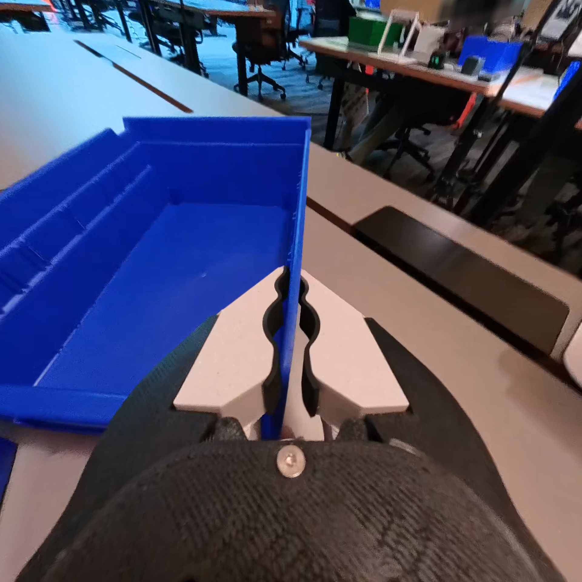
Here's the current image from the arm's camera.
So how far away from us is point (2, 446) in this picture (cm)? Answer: About 15.4 centimeters.
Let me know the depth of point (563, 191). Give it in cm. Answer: About 157.1 centimeters.
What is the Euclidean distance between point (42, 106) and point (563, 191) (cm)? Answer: About 251.0 centimeters.
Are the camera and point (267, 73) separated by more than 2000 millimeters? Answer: Yes.
